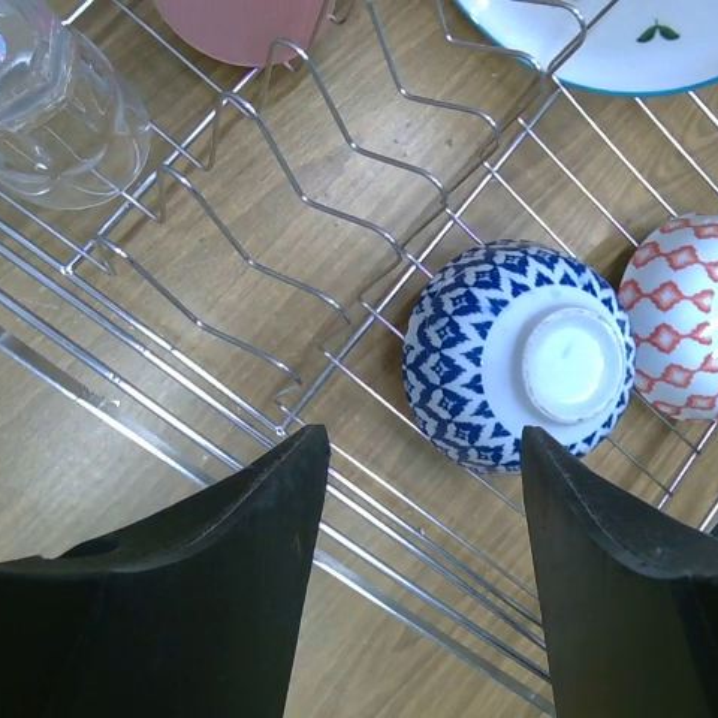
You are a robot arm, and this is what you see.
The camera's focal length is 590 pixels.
**Question:** Sliding the pink cup straight sideways out of the frame, which way is the longer trip, left or right?
**Answer:** Right

**Question:** If this image is rotated 90 degrees clockwise, would the pink cup end up above or below the gripper?
**Answer:** Above

**Question:** If x were measured rightward from the left edge, which of the dish rack at <558, 168> and the image centre would have the higher x, the object or the centre?
**Answer:** The object

